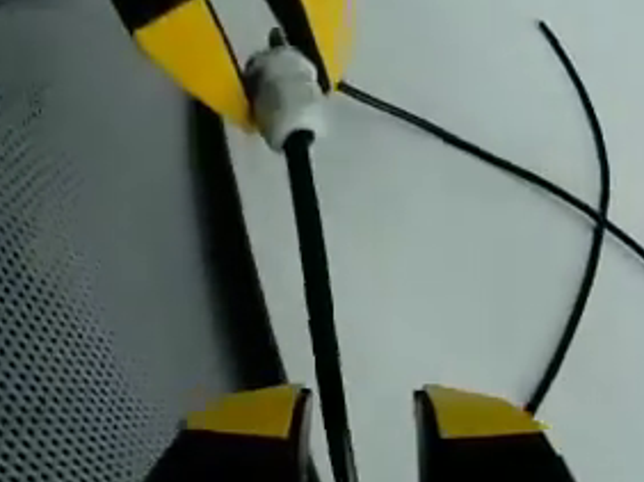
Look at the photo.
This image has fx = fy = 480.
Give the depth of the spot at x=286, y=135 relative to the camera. 12.2cm
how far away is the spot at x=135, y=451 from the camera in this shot 21.5cm
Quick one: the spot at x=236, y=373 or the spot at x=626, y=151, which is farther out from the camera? the spot at x=626, y=151
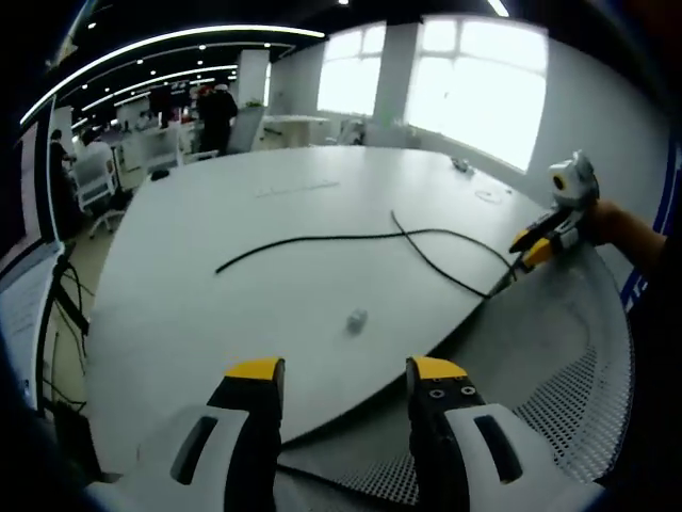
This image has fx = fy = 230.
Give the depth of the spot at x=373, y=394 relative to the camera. 23.0cm
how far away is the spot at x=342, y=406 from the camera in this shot 21.4cm
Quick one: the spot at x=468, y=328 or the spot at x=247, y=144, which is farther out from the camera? the spot at x=247, y=144
